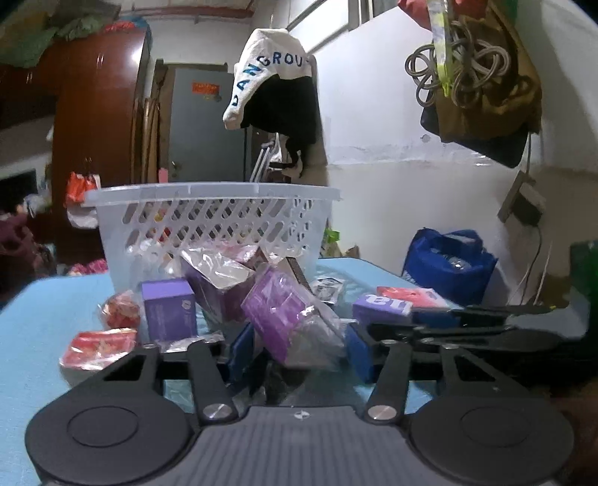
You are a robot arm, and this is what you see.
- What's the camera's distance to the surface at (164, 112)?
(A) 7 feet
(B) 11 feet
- (A) 7 feet
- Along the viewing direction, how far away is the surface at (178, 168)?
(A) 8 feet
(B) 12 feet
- (A) 8 feet
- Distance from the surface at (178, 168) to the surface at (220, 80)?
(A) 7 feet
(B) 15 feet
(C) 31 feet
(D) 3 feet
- (D) 3 feet
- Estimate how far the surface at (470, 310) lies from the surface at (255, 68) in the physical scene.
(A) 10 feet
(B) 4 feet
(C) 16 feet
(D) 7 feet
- (B) 4 feet
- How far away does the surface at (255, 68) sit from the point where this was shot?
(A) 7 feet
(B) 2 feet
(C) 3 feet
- (C) 3 feet
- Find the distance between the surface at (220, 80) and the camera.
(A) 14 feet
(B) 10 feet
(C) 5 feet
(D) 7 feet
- (D) 7 feet
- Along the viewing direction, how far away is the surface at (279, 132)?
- 4 feet
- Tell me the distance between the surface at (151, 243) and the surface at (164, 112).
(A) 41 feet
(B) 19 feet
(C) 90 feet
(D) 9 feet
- (D) 9 feet
